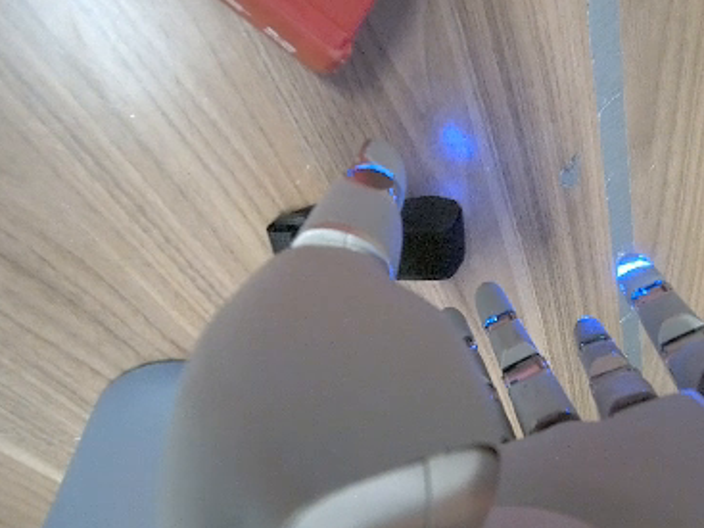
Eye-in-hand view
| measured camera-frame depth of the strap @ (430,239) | 19 centimeters |
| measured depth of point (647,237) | 27 centimeters |
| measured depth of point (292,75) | 20 centimeters |
